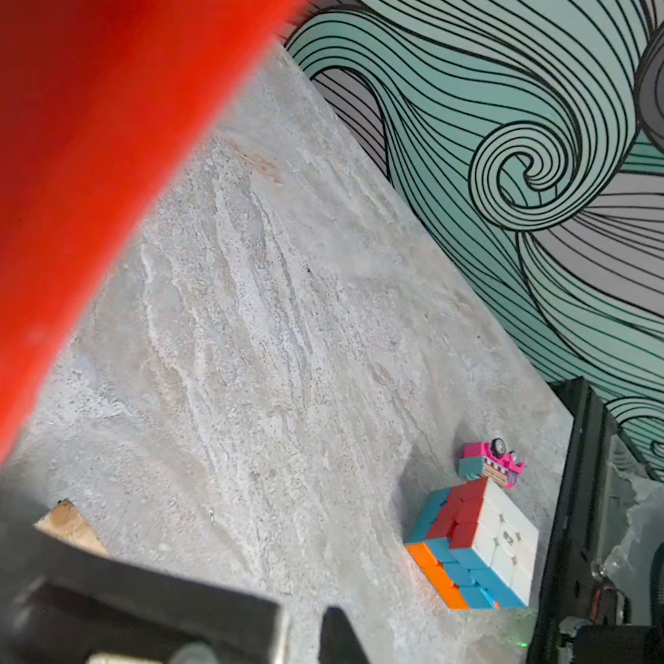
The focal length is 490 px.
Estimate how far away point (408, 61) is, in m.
0.501
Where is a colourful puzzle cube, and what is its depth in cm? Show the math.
Position in the image: (474, 541)
Edges: (433, 585), (523, 514)
Size in pixels = sqrt((523 - 433)**2 + (585 - 514)**2) = 115 px
Actual size ~ 7.5 cm
Depth = focal length * actual size / size in pixels = 490 * 7.5 / 115 = 32.0 cm
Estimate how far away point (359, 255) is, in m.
0.428
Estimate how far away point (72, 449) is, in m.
0.246
